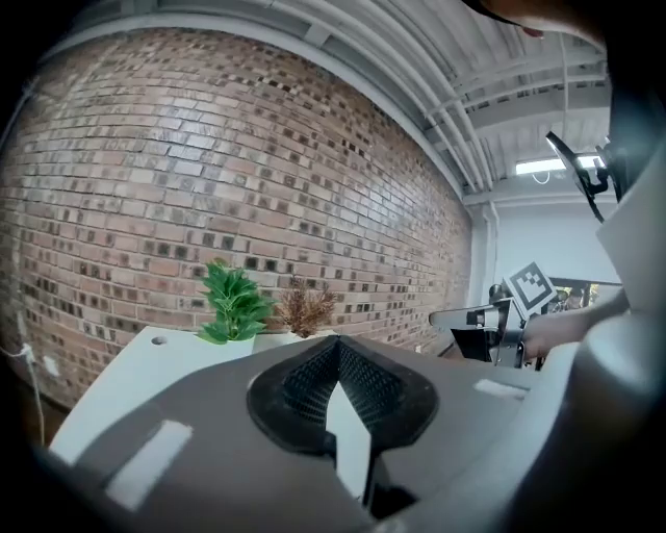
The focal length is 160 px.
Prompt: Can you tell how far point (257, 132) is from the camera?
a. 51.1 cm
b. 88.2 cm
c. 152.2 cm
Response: a

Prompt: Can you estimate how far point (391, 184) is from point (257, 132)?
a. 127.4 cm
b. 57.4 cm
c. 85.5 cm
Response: c

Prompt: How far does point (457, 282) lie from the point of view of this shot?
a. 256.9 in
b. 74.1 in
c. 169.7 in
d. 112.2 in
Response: b

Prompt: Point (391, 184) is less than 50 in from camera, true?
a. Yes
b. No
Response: a

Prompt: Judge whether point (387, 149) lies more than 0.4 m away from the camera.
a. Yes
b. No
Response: a

